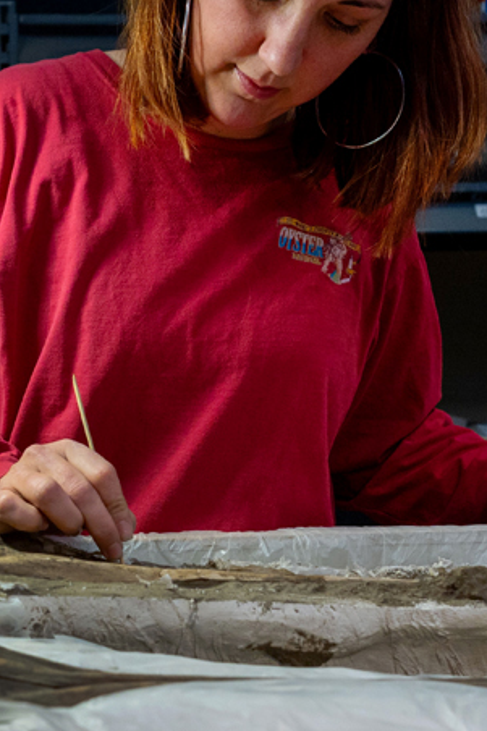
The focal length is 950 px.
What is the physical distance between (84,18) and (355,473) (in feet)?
4.41

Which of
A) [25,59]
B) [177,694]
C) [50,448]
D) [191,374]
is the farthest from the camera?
[25,59]

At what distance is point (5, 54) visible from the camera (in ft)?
6.95

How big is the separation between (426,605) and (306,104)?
2.29 feet

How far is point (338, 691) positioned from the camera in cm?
38

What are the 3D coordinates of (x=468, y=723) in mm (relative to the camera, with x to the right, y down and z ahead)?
(86, 137, 370)

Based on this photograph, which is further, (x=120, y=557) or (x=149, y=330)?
(x=149, y=330)

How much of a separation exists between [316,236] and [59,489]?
54cm

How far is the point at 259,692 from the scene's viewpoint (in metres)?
0.37

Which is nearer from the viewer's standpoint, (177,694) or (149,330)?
(177,694)

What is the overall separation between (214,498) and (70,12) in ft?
5.02

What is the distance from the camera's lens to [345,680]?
42 cm

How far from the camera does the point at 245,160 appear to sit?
3.67 feet

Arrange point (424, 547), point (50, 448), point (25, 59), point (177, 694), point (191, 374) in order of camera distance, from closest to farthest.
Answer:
1. point (177, 694)
2. point (50, 448)
3. point (424, 547)
4. point (191, 374)
5. point (25, 59)

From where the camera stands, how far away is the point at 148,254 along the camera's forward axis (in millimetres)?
1042

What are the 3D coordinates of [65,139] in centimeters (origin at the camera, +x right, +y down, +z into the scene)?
(-20, -25, 103)

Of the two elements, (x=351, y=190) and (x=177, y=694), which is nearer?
(x=177, y=694)

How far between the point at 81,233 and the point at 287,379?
0.28m

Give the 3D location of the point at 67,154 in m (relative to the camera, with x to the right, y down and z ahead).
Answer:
(-0.19, -0.23, 1.03)

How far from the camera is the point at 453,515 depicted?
45.8 inches

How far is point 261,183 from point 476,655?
0.64 metres

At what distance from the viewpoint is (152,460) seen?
104 centimetres

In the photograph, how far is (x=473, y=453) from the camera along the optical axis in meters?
1.15
